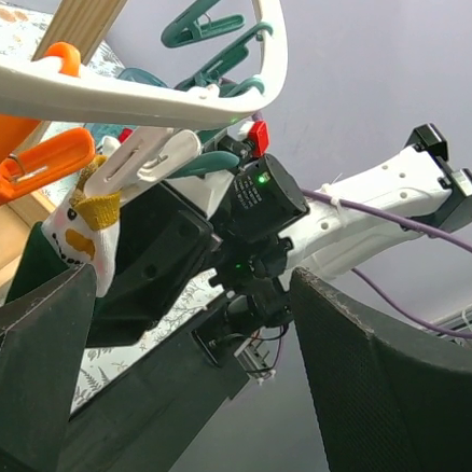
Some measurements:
On a centred gripper, which side is a bumper pad against the sock located at x=83, y=227 least needed, left or right? Answer: right
If the arm must grab whichever item is horizontally nearer the right edge of the image, which does it take, the sock located at x=83, y=227 or the teal clip located at x=214, y=28? Answer: the teal clip
Turn the image a quarter turn counterclockwise. Which of the sock located at x=83, y=227 or the teal clip located at x=214, y=28 would then be further right? Answer: the sock
